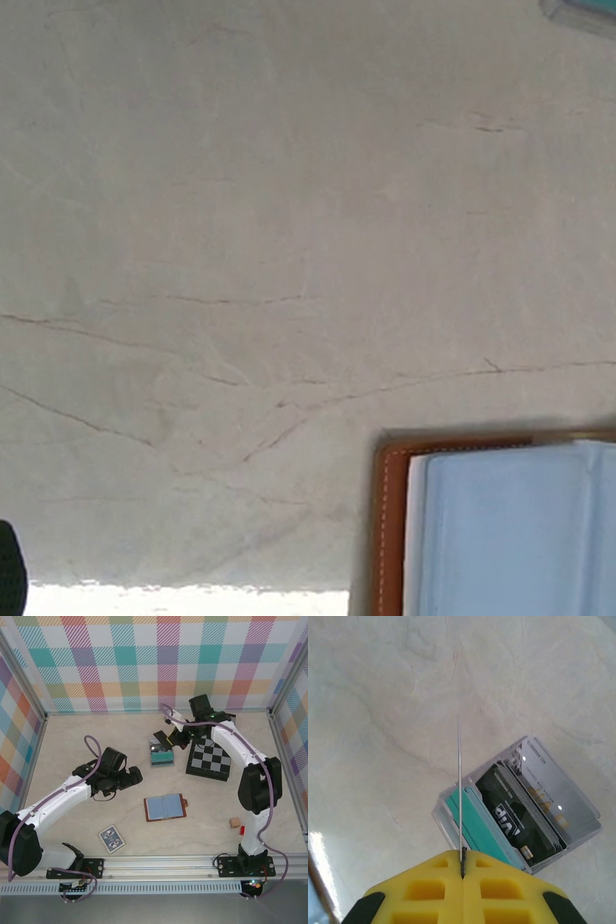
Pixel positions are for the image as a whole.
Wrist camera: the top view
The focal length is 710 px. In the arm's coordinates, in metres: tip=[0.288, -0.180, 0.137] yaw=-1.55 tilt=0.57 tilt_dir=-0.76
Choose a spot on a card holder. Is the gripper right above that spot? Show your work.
Card holder: pixel (572, 573)
Spot straight below the gripper: (192, 397)
Gap right in the image ≈ 0.127 m
Gap up in the image ≈ -0.072 m
Image right, in the arm's axes = (cos(yaw), sin(yaw)) = (cos(-1.55), sin(-1.55)) = (0.021, -1.000)
Image up, in the arm's axes = (-sin(yaw), cos(yaw)) = (1.000, 0.021)
Move = gap right × image right + gap up × image up = 0.127 × (0.021, -1.000) + (-0.072) × (1.000, 0.021) = (-0.069, -0.129) m
Target = tip + move = (0.288, -0.180) + (-0.069, -0.129) = (0.219, -0.309) m
Distance to move = √((-0.069)² + (-0.129)²) = 0.146 m
Lined up (within 0.02 m)? 0.146 ≥ 0.02, so no
